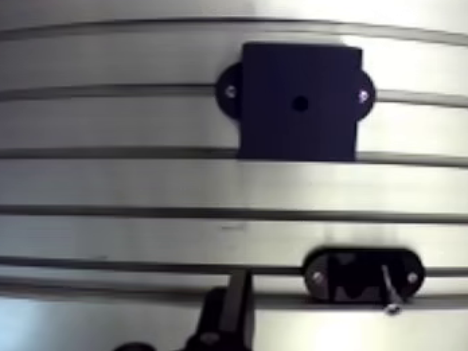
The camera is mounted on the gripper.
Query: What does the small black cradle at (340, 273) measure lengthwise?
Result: About 10.5 cm, I think.
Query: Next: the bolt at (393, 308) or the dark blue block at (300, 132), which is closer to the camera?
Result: The dark blue block is in front.
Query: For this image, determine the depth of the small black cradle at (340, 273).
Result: Roughly 42.4 cm from the viewpoint.
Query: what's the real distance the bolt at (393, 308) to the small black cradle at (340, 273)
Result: 5.5 cm
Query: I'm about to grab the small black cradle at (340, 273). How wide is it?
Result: 4.8 cm or so.
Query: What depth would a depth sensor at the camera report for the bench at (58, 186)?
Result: I'd say 39.9 cm.
